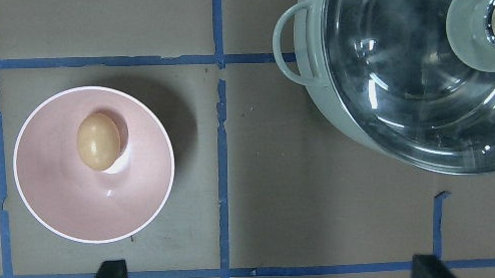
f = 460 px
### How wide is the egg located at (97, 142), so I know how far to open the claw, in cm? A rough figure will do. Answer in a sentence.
The breadth of the egg located at (97, 142) is about 4 cm.

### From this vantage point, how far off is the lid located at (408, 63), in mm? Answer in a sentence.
The camera is separated from the lid located at (408, 63) by 456 mm.

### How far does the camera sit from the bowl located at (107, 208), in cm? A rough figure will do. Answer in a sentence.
The bowl located at (107, 208) sits 47 cm from the camera.

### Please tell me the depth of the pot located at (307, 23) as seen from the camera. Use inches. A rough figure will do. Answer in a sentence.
The z-distance from the camera to the pot located at (307, 23) is 15 in.

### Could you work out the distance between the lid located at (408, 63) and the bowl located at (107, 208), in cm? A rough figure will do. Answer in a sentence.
The segment joining the lid located at (408, 63) and the bowl located at (107, 208) has a length of 33 cm.

